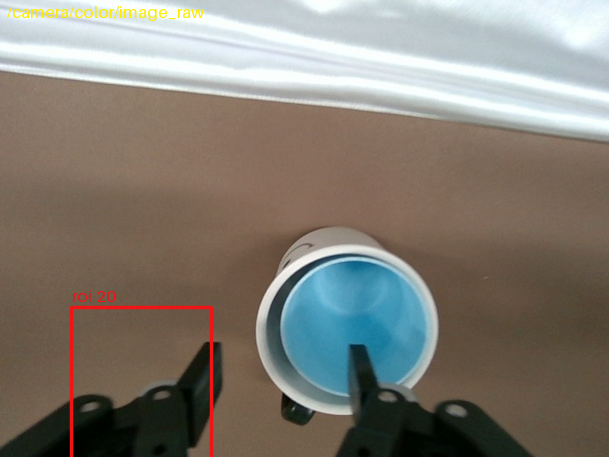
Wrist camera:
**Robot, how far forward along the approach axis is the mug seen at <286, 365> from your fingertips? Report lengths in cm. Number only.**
2.8

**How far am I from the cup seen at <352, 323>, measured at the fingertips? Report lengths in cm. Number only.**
9.4

